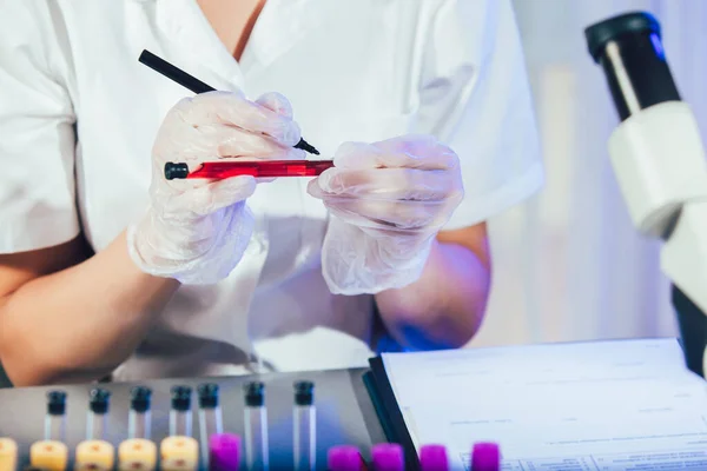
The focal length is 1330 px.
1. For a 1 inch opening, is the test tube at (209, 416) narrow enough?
Yes.
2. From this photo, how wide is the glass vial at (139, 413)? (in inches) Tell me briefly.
Something like 0.6 inches.
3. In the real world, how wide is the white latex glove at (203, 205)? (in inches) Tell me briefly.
Just about 3.2 inches.
